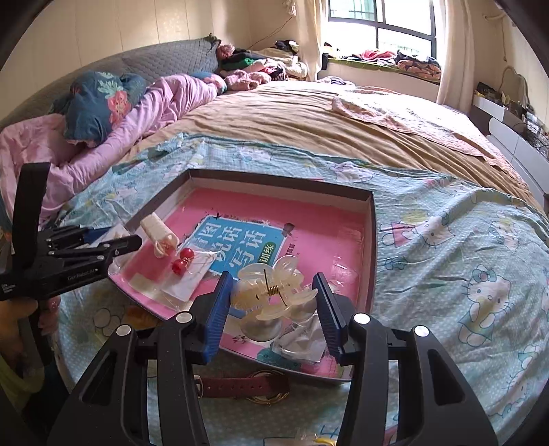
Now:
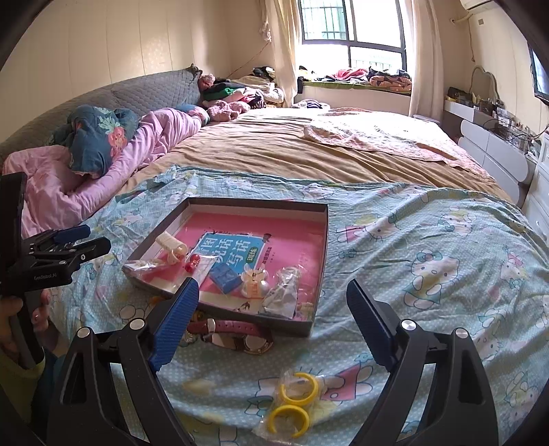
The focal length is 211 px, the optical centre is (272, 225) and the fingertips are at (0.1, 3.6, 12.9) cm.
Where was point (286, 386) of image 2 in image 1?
out of view
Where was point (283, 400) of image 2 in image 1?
out of view
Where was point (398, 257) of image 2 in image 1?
[453, 274]
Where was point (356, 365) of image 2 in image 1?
[395, 427]
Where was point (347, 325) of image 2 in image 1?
[392, 371]
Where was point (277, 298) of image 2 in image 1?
[302, 335]
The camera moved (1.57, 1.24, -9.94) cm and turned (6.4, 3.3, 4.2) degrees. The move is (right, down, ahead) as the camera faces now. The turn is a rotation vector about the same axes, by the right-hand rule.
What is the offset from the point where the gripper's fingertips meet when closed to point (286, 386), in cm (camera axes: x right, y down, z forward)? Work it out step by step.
Same point in image 1: out of view, so can't triangulate
Estimated depth ~ 16.3 cm
Right of the camera ~ 1.3 cm
Down from the camera ~ 15.9 cm
From the fingertips = (right, down, depth) - fingertips = (1.3, 15.9, 16.3) - (0.1, 3.6, 12.9) = (1.2, 12.3, 3.4) cm
Between the fingers? no
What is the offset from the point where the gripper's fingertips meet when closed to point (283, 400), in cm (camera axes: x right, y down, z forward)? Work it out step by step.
Same point in image 1: out of view, so can't triangulate
Estimated depth ~ 14.7 cm
Right of the camera ~ 1.0 cm
Down from the camera ~ 16.4 cm
From the fingertips = (right, down, depth) - fingertips = (1.0, 16.4, 14.7) - (0.1, 3.6, 12.9) = (0.9, 12.8, 1.8) cm
Between the fingers? no
